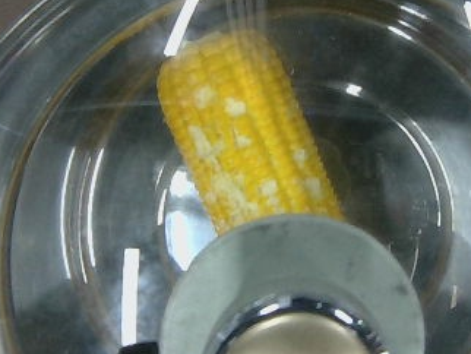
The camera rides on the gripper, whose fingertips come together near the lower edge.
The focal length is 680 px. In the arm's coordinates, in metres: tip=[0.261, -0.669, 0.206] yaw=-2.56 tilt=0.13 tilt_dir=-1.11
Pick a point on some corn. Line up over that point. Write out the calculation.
Corn: at (234, 116)
Where the gripper would land: (357, 353)
Error right in the picture ≈ -0.036 m
Error up in the picture ≈ 0.057 m
Picture right, in the arm's axes = (cos(yaw), sin(yaw)) = (cos(-2.56), sin(-2.56)) = (-0.836, -0.549)
Picture up, in the arm's axes = (-sin(yaw), cos(yaw)) = (0.549, -0.836)
Move = error right × picture right + error up × picture up = -0.036 × (-0.836, -0.549) + 0.057 × (0.549, -0.836) = (0.061, -0.028) m
New position = tip + move = (0.261, -0.669) + (0.061, -0.028) = (0.322, -0.697) m
Length of the move = √(0.061² + (-0.028)²) = 0.067 m
Already lined up (within 0.02 m)? 0.067 ≥ 0.02, so no
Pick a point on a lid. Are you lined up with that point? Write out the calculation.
Lid: at (319, 57)
Where the gripper would land: (357, 353)
Error right in the picture ≈ -0.004 m
Error up in the picture ≈ 0.079 m
Picture right, in the arm's axes = (cos(yaw), sin(yaw)) = (cos(-2.56), sin(-2.56)) = (-0.836, -0.549)
Picture up, in the arm's axes = (-sin(yaw), cos(yaw)) = (0.549, -0.836)
Move = error right × picture right + error up × picture up = -0.004 × (-0.836, -0.549) + 0.079 × (0.549, -0.836) = (0.047, -0.064) m
New position = tip + move = (0.261, -0.669) + (0.047, -0.064) = (0.308, -0.733) m
Length of the move = √(0.047² + (-0.064)²) = 0.079 m
Lined up (within 0.02 m)? 0.079 ≥ 0.02, so no
